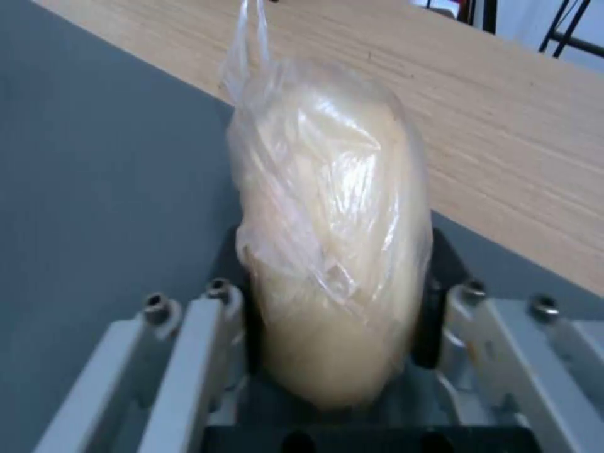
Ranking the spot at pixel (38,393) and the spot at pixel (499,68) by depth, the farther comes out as the spot at pixel (499,68).
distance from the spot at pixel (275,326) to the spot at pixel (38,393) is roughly 0.069 metres
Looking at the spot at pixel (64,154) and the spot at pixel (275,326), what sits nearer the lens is the spot at pixel (275,326).
